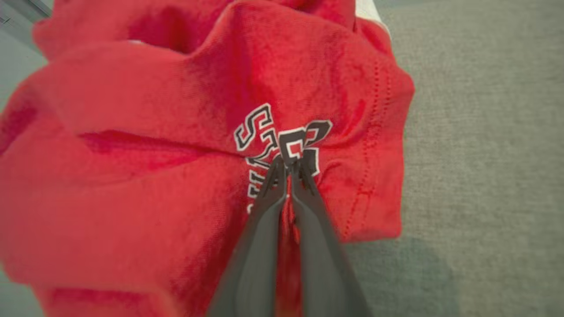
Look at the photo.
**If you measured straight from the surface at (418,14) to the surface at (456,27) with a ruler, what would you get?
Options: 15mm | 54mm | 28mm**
28mm

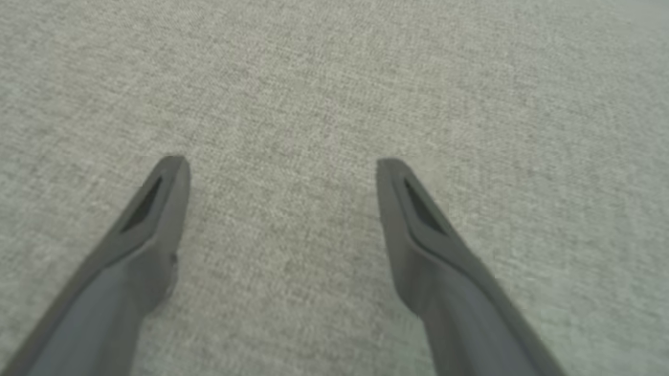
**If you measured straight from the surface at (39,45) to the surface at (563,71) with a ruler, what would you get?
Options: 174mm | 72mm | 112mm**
174mm

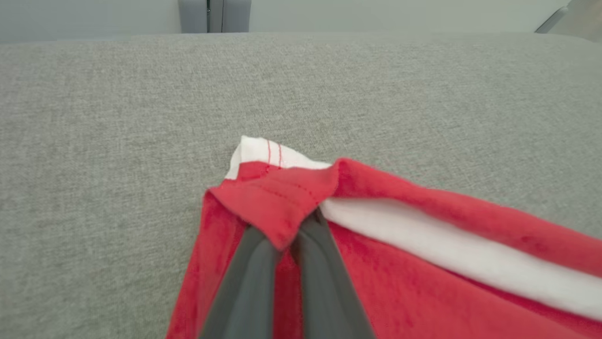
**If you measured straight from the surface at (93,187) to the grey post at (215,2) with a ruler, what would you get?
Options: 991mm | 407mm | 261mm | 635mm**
407mm

